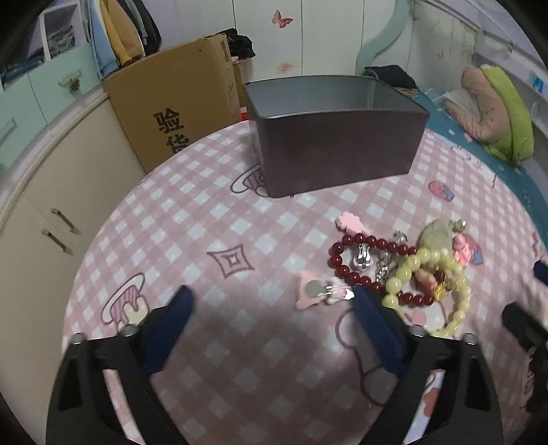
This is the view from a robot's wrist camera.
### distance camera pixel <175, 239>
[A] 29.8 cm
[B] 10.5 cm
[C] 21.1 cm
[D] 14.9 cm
D

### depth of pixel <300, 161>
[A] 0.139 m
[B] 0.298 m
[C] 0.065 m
A

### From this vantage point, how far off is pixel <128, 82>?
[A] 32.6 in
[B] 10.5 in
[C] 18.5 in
C

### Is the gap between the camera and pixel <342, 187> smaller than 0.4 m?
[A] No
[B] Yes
B

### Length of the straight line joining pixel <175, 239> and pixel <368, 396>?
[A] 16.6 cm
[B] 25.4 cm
A

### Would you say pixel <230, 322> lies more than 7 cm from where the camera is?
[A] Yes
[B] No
A

